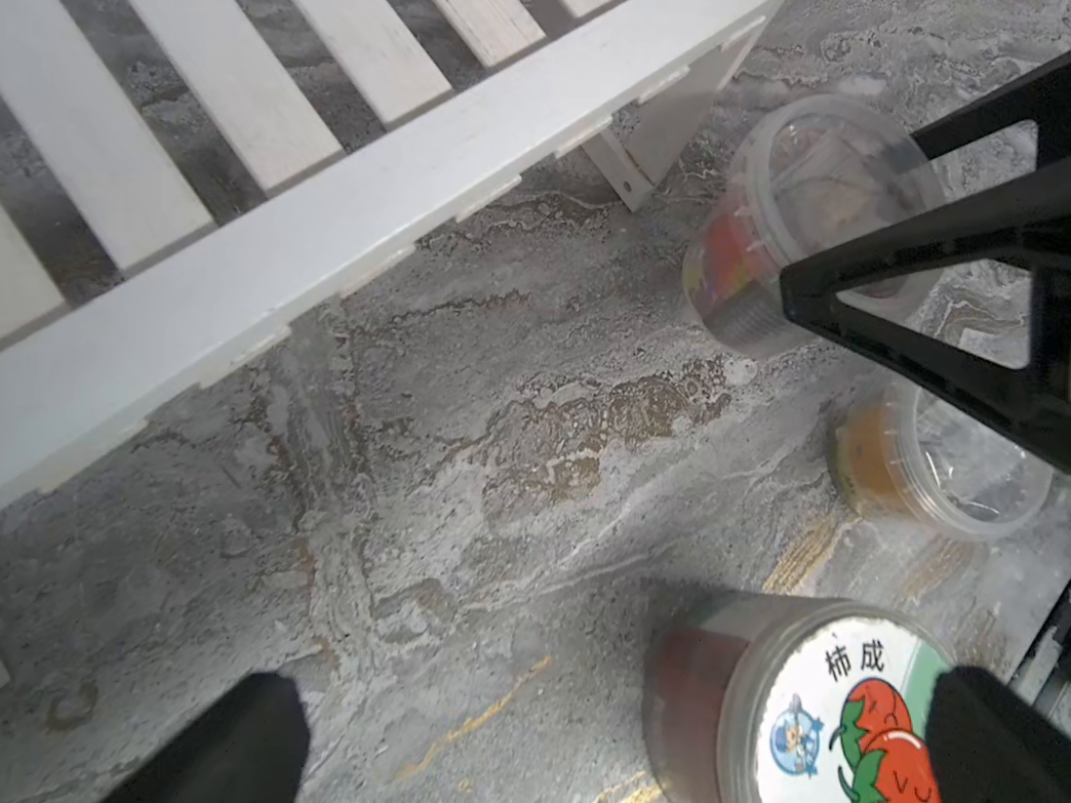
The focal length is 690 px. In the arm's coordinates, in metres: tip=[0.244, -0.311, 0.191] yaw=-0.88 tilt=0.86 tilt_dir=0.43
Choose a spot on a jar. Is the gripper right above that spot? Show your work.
Jar: at (842, 768)
Where the gripper would land: (483, 638)
Error right in the image ~ 0.095 m
Error up in the image ~ -0.029 m
Image right, in the arm's axes = (cos(yaw), sin(yaw)) = (cos(-0.88), sin(-0.88)) = (0.637, -0.771)
Image up, in the arm's axes = (-sin(yaw), cos(yaw)) = (0.771, 0.637)
Move = error right * image right + error up * image up = 0.095 * (0.637, -0.771) + (-0.029) * (0.771, 0.637) = (0.038, -0.092) m
Target = tip + move = (0.244, -0.311) + (0.038, -0.092) = (0.282, -0.403) m
Distance to move = sqrt(0.038**2 + (-0.092)**2) = 0.100 m
Lined up (within 0.02 m)? 0.100 >= 0.02, so no
